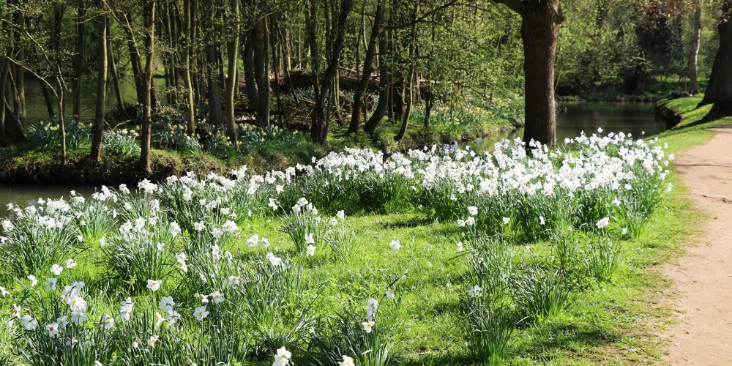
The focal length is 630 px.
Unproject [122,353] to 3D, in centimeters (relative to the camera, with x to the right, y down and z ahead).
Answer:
(-135, 95, 348)

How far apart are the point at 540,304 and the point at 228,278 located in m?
2.20

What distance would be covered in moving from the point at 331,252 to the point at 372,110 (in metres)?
17.9

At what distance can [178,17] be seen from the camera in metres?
18.6

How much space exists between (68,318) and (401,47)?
1584cm

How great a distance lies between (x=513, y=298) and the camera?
4488 mm

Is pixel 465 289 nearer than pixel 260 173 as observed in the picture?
Yes

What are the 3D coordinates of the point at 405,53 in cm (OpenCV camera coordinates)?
(117, -380, 1831)

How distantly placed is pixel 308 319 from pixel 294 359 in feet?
1.10

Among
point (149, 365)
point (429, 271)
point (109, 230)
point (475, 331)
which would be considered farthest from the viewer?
point (109, 230)

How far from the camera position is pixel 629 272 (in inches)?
217

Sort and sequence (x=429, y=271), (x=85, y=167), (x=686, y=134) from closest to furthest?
(x=429, y=271)
(x=85, y=167)
(x=686, y=134)

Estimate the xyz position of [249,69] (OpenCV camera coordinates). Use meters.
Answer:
(-3.37, -3.29, 18.11)

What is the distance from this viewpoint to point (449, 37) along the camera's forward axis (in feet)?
61.6

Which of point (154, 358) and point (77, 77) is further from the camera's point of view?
point (77, 77)

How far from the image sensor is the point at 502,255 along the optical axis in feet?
15.9

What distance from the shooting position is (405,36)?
18672 mm

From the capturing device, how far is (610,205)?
6.68m

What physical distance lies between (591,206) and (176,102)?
13.5 meters

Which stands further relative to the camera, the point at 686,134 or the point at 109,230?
the point at 686,134

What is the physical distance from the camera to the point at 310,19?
18484 mm

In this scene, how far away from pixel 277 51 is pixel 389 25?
8.59 meters

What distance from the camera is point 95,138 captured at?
14000mm
